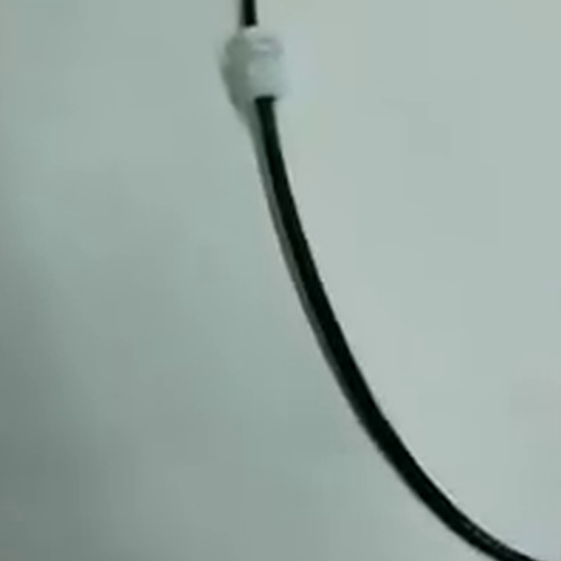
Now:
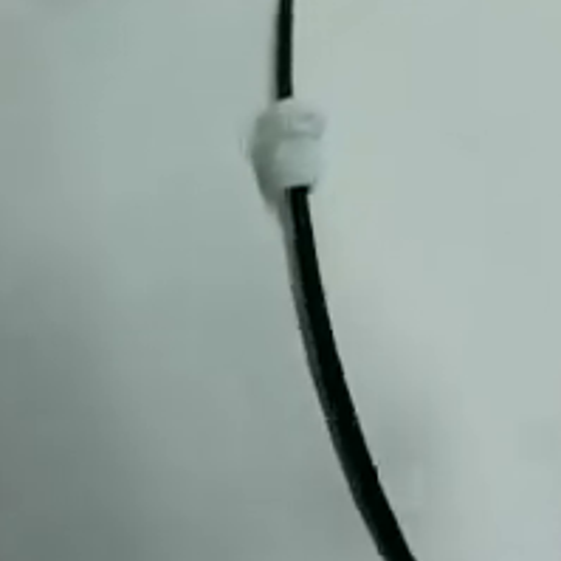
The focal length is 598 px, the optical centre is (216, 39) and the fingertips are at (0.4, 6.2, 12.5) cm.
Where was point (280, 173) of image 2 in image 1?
[248, 86]
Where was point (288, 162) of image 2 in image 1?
[255, 78]
